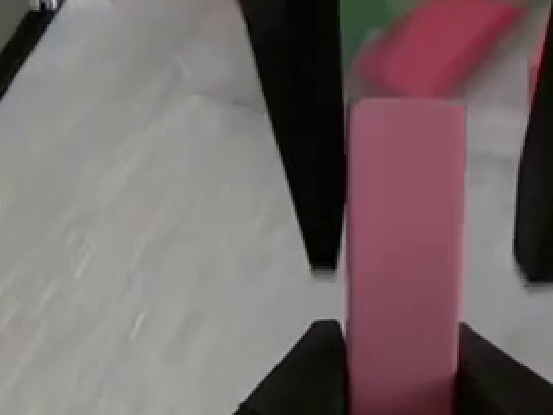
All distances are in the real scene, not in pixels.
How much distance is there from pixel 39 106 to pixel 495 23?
21.5 cm

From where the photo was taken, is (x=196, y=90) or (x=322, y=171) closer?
(x=322, y=171)

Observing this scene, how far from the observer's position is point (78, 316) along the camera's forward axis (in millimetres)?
254

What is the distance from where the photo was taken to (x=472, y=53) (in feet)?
0.838

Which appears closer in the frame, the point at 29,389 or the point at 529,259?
the point at 529,259

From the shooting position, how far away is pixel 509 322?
0.644 feet

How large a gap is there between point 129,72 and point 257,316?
0.154 metres

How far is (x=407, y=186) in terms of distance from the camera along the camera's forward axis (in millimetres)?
81

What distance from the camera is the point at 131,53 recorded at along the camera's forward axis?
0.331 meters

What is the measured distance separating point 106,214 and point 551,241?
214 mm

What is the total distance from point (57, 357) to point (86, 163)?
91mm

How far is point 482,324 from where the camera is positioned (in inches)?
7.84

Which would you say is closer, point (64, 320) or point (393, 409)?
point (393, 409)

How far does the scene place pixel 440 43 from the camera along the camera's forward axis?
0.846 feet

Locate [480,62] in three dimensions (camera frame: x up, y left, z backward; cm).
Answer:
(5.6, -7.9, -25.5)

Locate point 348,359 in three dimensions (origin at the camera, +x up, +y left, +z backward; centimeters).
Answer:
(-2.0, -1.0, -8.6)

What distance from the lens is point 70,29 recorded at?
360 millimetres

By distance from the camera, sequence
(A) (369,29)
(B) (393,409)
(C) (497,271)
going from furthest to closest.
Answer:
(A) (369,29), (C) (497,271), (B) (393,409)

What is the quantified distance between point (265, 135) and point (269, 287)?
7.0 centimetres

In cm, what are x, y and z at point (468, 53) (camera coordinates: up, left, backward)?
(5.9, -7.5, -25.5)

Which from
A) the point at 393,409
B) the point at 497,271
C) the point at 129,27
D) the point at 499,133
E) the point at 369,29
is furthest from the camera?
the point at 129,27

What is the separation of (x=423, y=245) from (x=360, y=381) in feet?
0.065

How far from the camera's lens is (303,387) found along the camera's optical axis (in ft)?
0.259
